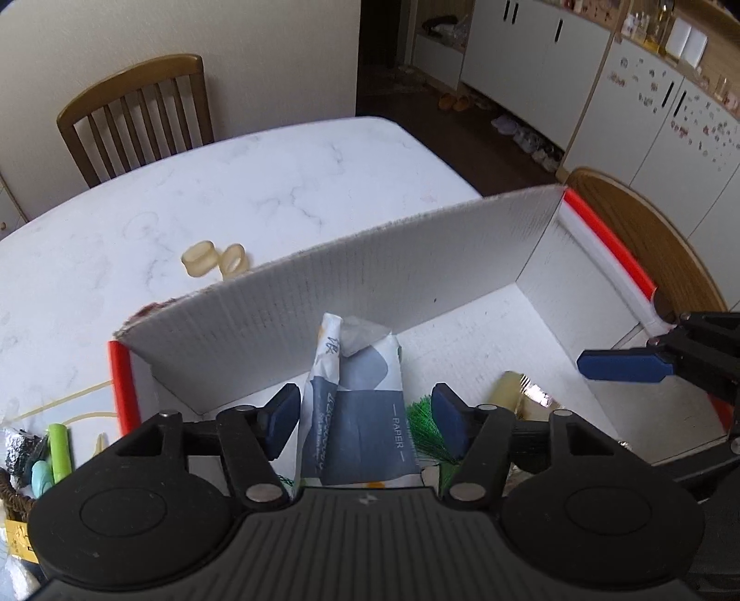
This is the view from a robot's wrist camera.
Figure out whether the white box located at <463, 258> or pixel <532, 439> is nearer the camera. pixel <532, 439>
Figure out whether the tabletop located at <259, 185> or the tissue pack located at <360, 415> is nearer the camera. tissue pack
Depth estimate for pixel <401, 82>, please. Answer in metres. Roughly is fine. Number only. 2.23
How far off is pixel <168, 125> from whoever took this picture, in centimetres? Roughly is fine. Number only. 80
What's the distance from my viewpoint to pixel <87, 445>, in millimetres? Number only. 184
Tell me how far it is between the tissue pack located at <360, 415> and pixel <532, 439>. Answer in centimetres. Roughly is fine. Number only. 8
